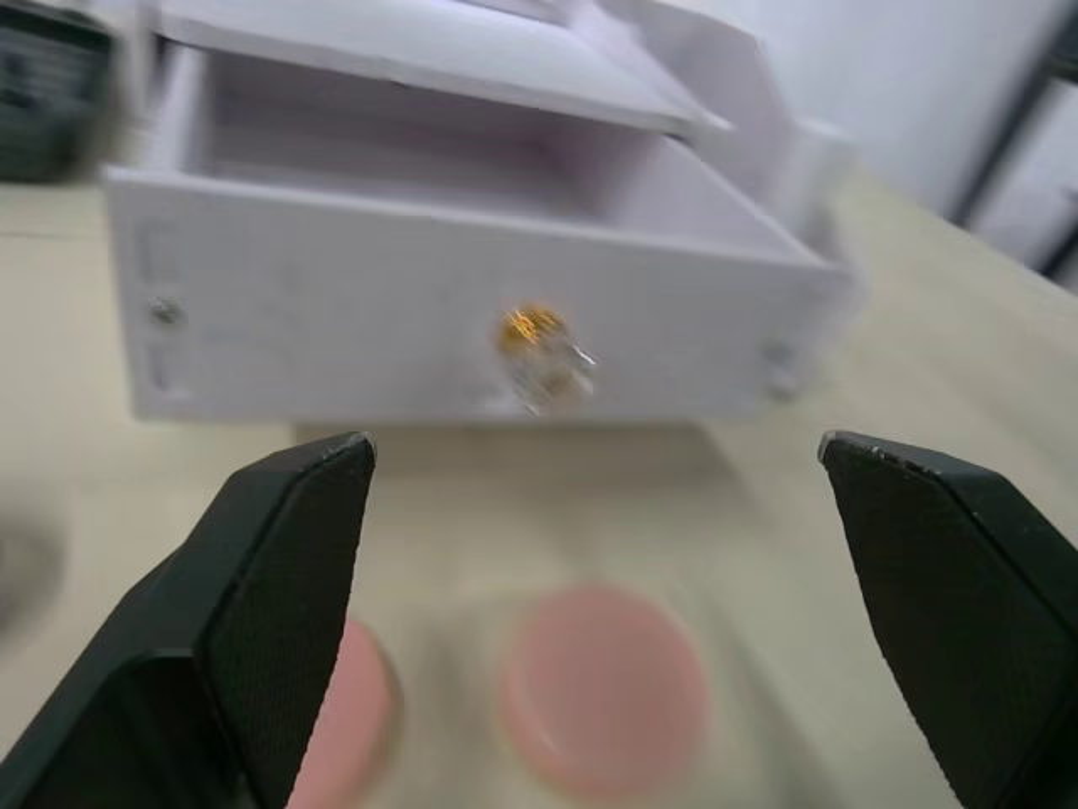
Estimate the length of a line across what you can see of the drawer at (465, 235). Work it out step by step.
Physical span: about 16.1 cm
Edge pixels: (112, 231), (793, 240)
Span in the image = sqrt((793 - 112)^2 + (240 - 231)^2) = 681 px
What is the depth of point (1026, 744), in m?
0.06
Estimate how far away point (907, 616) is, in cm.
7.9
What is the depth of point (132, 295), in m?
0.12
